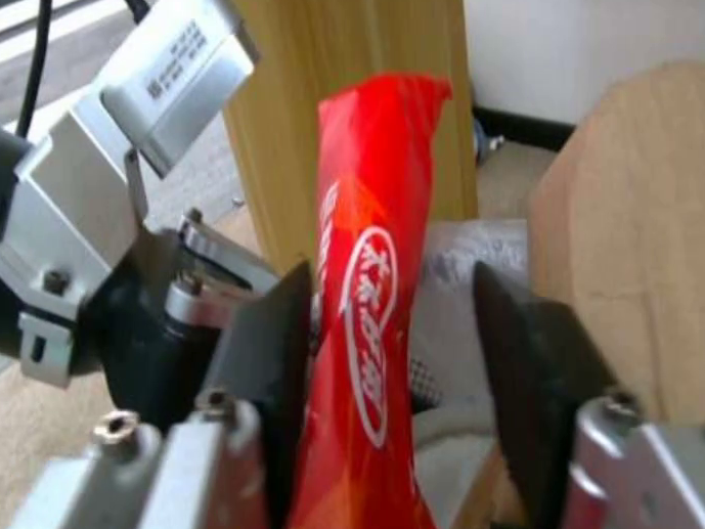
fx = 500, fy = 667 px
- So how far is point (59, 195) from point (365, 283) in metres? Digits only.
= 0.080
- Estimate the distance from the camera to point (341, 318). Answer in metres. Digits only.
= 0.115
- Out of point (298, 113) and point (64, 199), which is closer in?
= point (64, 199)
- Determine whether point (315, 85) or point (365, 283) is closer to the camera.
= point (365, 283)
